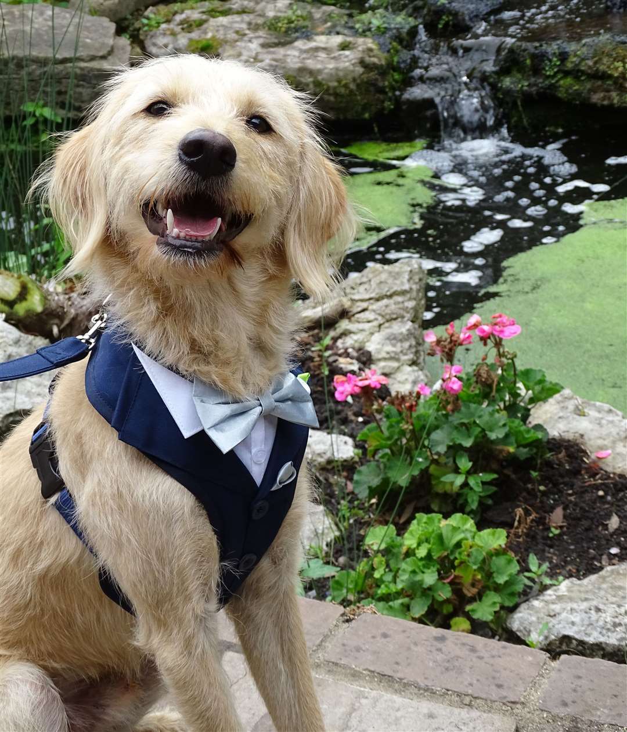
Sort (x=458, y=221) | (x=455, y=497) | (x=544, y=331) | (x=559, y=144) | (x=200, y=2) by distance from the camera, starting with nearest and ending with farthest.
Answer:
(x=455, y=497)
(x=544, y=331)
(x=458, y=221)
(x=559, y=144)
(x=200, y=2)

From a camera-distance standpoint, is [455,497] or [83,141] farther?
[455,497]

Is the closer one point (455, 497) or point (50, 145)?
point (455, 497)

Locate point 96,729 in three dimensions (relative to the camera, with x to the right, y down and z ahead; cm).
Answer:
(-56, 95, 205)

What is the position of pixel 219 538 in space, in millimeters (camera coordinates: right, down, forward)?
(-223, 408, 1858)

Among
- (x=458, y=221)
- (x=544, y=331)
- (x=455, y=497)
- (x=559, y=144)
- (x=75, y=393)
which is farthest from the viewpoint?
(x=559, y=144)

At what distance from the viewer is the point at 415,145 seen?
834 centimetres

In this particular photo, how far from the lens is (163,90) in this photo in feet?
6.72

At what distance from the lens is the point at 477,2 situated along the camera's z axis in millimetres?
10211

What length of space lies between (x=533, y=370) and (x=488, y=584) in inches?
45.2

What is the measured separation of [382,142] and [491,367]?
212 inches

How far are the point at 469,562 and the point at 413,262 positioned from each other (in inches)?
108

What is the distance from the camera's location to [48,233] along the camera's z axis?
5.08m

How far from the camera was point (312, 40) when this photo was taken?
8.81 meters

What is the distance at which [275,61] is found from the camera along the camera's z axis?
8.23 meters

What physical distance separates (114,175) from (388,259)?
449 cm

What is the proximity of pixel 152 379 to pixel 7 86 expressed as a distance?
4.38 meters

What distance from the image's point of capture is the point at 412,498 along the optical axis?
3.53 metres

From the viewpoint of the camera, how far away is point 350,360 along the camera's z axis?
4566 millimetres

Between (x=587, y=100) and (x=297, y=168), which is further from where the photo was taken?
(x=587, y=100)

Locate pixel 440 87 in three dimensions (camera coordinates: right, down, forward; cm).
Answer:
(142, -310, 877)

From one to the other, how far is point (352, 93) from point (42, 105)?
3629 millimetres

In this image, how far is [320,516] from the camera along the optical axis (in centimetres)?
354
